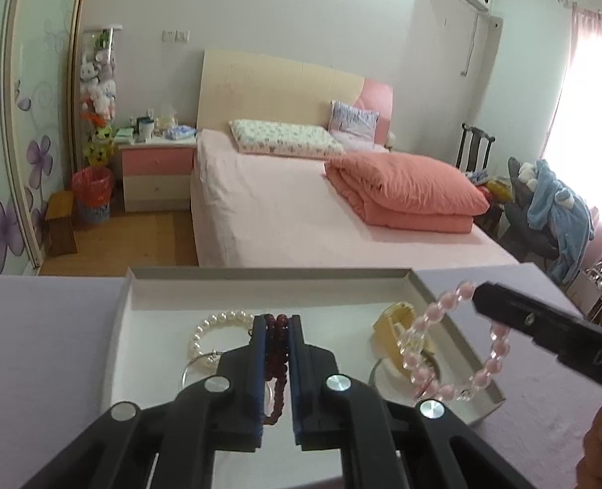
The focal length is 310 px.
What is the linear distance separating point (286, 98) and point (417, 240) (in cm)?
133.1

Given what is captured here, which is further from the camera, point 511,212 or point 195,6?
point 511,212

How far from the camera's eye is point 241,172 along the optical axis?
1375 mm

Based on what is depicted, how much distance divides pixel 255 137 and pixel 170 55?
0.829 meters

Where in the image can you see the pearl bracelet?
(219, 324)

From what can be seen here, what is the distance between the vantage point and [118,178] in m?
1.660

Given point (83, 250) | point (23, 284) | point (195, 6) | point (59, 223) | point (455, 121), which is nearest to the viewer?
point (23, 284)

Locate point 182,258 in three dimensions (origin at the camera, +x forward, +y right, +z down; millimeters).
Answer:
(1442, -593, 68)

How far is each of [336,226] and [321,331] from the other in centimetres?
87.8

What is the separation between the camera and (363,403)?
0.070 meters

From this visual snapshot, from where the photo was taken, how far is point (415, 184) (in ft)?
3.860

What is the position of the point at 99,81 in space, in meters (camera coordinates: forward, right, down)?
(1.280, -1.140, -0.959)

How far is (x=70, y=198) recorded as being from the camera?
4.196ft

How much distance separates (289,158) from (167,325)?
153.0cm

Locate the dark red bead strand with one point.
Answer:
(277, 349)

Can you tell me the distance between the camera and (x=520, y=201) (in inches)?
67.26

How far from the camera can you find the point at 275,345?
111 millimetres

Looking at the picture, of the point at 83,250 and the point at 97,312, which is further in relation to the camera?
the point at 83,250

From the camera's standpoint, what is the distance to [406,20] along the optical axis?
6.145ft

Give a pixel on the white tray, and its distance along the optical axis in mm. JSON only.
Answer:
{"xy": [120, 339], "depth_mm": 203}
